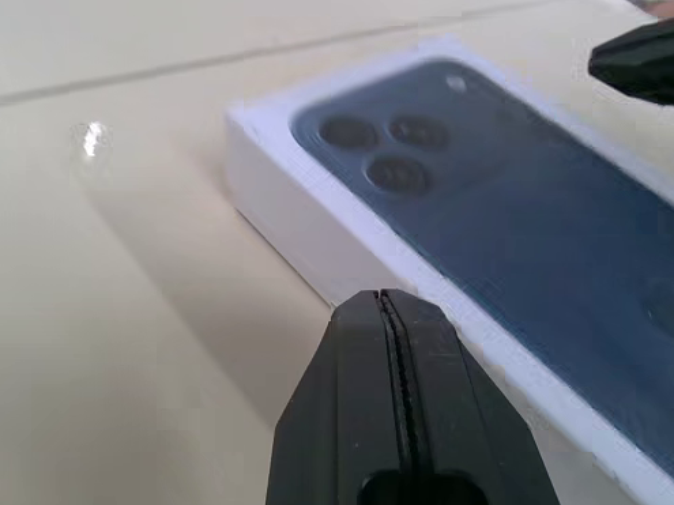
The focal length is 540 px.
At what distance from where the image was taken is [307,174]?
0.132 m

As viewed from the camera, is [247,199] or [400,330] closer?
[400,330]

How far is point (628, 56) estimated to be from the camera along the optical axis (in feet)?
0.605

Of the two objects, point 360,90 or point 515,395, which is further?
point 360,90

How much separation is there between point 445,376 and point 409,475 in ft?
0.050

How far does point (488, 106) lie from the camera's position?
17.0 cm

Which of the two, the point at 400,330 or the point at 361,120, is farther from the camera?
the point at 361,120

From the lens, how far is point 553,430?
0.326 feet

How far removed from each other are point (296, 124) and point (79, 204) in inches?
2.87

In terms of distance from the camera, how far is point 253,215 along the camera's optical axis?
167 millimetres

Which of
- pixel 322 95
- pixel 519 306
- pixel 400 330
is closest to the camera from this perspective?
pixel 400 330

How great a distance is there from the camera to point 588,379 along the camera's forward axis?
4.07 inches

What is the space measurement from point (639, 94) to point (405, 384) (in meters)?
0.172

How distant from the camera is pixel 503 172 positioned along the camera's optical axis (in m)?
0.147

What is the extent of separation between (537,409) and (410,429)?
0.048 m

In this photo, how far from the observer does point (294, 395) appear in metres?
0.070

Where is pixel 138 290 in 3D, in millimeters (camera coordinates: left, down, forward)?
(54, 10, 146)

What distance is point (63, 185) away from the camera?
16.7 cm

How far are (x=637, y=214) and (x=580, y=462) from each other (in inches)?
3.25

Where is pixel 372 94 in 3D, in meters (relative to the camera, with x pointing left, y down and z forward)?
(-0.010, -0.046, 0.158)

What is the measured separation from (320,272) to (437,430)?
9.1 cm

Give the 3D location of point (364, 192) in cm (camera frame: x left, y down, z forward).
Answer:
(-0.7, -1.4, 12.9)

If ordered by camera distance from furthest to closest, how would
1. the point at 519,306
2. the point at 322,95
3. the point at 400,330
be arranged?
1. the point at 322,95
2. the point at 519,306
3. the point at 400,330
